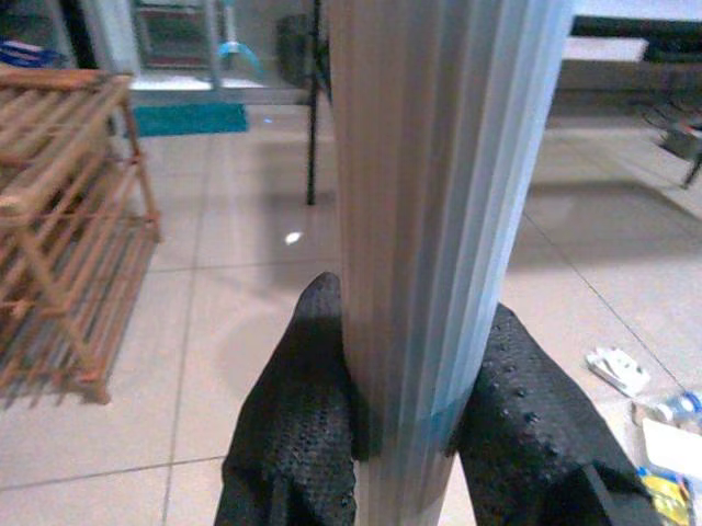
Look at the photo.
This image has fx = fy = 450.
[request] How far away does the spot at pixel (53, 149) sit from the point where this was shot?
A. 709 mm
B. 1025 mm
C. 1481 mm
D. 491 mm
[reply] A. 709 mm
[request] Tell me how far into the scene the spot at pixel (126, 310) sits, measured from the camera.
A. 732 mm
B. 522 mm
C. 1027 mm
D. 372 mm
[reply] C. 1027 mm
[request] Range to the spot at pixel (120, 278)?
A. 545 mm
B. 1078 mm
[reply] B. 1078 mm
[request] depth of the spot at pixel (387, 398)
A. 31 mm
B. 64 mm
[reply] B. 64 mm
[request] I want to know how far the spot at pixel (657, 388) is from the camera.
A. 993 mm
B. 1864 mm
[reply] A. 993 mm
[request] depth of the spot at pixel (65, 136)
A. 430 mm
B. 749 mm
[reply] B. 749 mm
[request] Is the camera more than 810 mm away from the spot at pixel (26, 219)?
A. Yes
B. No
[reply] B. No
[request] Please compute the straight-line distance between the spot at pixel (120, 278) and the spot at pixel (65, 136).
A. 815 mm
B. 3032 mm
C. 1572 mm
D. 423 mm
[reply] D. 423 mm
